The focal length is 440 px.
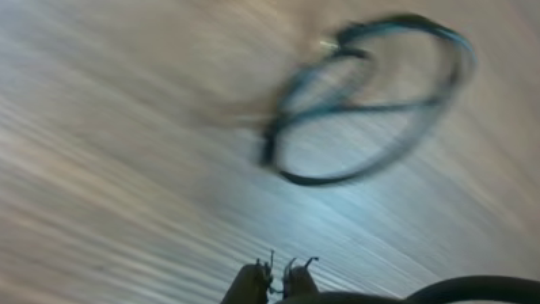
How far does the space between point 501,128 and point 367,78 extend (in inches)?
6.62

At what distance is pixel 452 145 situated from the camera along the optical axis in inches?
15.38

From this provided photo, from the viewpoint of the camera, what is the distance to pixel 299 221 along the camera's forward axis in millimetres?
346

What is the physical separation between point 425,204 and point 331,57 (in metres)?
0.17

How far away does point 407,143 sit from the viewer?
14.47 inches

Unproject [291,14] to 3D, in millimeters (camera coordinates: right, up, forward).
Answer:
(14, 93, 292)

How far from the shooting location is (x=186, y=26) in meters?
0.27

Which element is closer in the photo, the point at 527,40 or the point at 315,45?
the point at 315,45

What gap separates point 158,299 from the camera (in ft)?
1.04

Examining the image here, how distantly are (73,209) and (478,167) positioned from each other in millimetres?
347

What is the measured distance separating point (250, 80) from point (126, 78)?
0.08 metres

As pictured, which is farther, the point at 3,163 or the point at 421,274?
the point at 421,274

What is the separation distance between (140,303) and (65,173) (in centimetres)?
10.8

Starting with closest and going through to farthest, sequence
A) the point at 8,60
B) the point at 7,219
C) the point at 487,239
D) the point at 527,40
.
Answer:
the point at 8,60 → the point at 7,219 → the point at 527,40 → the point at 487,239

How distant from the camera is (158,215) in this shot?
0.30m

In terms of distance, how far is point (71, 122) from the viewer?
0.845 feet

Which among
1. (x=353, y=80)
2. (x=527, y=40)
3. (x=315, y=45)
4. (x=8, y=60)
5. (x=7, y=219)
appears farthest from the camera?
(x=527, y=40)

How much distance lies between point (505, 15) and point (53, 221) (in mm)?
385

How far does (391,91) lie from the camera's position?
34.5 cm

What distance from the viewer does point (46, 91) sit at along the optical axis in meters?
0.25

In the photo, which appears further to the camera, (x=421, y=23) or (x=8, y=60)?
(x=421, y=23)

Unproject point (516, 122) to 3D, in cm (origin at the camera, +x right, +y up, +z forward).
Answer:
(23.7, 2.8, 41.6)

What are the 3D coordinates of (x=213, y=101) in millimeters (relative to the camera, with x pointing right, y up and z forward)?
(-37, 33, 289)
